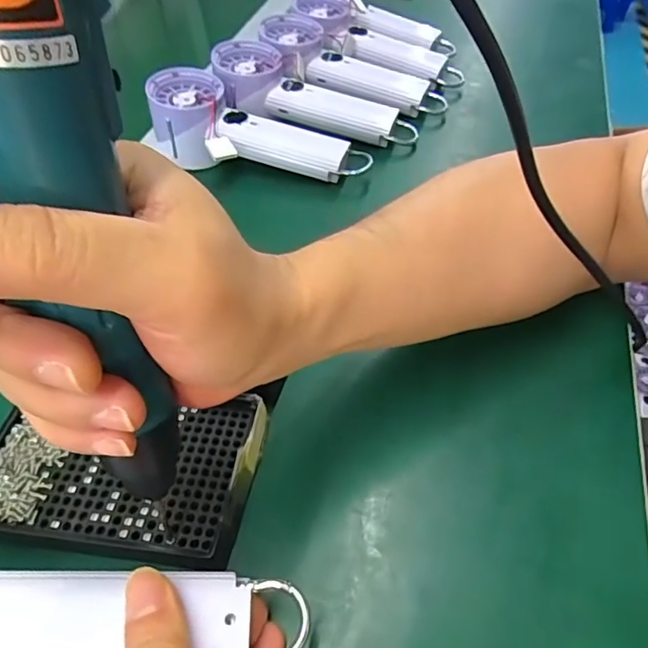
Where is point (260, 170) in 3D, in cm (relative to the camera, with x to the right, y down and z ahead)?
(-5.4, -13.4, 46.0)

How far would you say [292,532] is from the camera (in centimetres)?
27.2

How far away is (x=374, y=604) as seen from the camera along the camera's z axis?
238 mm

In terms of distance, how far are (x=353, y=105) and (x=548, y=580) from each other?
1.366ft

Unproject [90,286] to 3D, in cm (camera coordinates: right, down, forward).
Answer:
(-5.5, -0.9, 12.7)

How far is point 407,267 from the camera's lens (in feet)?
0.740

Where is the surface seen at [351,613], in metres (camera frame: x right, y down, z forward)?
(0.013, 0.135, 0.236)

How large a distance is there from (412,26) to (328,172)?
10.27 inches

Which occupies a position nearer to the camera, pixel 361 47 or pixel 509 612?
pixel 509 612

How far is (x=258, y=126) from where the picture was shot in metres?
0.449

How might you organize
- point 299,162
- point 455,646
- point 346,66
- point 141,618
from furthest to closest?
point 346,66 > point 299,162 > point 455,646 > point 141,618

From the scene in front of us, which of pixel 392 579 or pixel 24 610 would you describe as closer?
pixel 24 610

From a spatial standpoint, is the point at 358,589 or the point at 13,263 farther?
the point at 358,589

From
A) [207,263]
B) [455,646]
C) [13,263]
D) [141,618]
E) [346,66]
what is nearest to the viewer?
[13,263]

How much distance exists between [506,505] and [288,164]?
0.321m

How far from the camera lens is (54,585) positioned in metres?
0.197

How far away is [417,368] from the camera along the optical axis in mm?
318

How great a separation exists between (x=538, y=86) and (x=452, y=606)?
54.1 cm

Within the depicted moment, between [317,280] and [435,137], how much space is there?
1.169 feet

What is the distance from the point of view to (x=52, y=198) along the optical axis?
0.131 meters

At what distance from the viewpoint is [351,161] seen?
0.456 metres

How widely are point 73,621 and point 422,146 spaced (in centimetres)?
44.5

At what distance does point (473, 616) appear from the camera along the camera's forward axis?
0.767ft
